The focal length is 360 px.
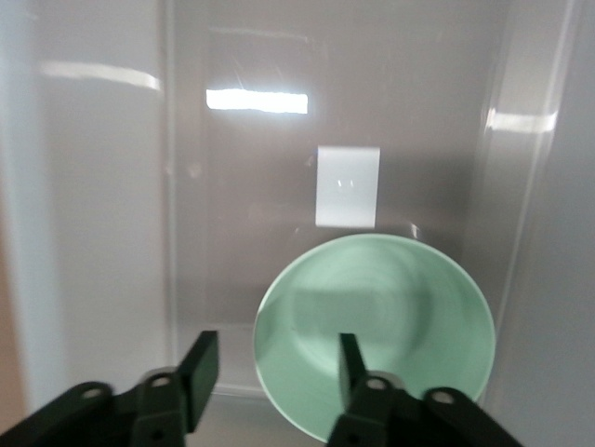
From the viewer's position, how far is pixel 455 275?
18.7cm

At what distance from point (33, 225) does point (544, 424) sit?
14.10 inches

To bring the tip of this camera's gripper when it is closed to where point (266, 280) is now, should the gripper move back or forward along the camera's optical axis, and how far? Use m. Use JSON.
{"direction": "forward", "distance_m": 0.065}

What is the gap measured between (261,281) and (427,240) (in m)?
0.105

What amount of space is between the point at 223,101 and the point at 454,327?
7.23 inches

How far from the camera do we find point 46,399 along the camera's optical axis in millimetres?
259

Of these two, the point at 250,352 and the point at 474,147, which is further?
the point at 250,352

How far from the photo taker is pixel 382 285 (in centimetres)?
22.2

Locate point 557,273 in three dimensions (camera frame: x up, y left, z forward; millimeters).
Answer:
(-27, -154, 213)

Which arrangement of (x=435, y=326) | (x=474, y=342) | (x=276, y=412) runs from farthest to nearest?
1. (x=276, y=412)
2. (x=435, y=326)
3. (x=474, y=342)

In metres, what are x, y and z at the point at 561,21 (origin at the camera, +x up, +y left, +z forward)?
(0.106, -0.134, 0.184)

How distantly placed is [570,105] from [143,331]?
0.936ft

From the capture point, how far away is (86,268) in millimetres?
231

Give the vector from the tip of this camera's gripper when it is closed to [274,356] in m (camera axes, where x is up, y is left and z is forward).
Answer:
(-0.012, 0.004, 0.042)

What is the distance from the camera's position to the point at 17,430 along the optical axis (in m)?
0.091

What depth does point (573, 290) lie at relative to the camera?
0.707 feet

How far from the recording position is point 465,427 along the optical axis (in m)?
0.093

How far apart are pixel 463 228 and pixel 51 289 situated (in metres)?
0.266

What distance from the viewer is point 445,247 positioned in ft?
0.710

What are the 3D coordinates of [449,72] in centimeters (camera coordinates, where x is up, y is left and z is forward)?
(8.4, -8.0, 19.3)

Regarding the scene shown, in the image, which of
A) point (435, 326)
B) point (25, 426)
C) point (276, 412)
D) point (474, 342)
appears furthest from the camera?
point (276, 412)

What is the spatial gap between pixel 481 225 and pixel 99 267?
239 mm

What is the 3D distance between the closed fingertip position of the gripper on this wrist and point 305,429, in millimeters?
55

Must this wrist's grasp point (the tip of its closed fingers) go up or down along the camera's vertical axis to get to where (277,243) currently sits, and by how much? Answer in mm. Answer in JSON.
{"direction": "up", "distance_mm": 52}

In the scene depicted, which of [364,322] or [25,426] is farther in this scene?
[364,322]

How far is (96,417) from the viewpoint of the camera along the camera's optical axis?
0.102 metres

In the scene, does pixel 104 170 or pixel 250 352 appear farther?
pixel 250 352
